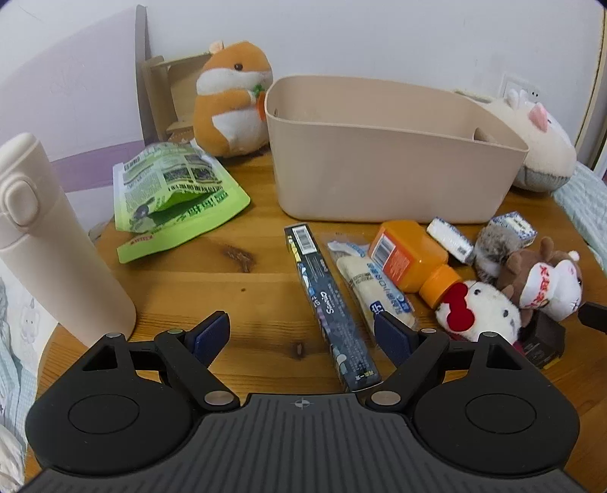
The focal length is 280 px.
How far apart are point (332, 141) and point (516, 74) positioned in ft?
2.08

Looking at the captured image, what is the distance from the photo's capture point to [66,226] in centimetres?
13.0

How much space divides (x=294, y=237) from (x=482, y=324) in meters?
0.18

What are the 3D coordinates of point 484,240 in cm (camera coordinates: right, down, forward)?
(19.1, -0.8, 25.3)

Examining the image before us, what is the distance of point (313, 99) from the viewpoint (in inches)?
14.68

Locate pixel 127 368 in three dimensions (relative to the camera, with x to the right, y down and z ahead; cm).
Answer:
(-5.3, 3.6, 6.7)

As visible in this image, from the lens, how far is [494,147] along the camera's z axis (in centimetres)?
21.3

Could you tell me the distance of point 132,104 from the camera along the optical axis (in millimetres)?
429

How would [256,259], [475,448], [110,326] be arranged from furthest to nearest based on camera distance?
1. [256,259]
2. [110,326]
3. [475,448]

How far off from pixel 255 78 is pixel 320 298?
0.29 metres

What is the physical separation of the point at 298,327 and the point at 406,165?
17.0cm

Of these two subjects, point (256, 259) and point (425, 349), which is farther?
point (256, 259)

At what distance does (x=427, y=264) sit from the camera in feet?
0.69

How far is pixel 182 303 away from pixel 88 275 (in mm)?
94

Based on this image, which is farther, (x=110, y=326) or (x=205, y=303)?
(x=205, y=303)

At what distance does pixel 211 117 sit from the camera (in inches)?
12.61

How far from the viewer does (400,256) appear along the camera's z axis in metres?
0.22

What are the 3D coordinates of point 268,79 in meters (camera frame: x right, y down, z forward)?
(-0.047, -0.228, 0.333)

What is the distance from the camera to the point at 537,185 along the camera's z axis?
1.063 ft

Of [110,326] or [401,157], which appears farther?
[401,157]

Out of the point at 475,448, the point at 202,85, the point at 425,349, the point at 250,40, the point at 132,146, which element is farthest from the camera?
the point at 132,146

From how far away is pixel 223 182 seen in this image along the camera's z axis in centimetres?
34.0

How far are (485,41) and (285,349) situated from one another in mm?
707
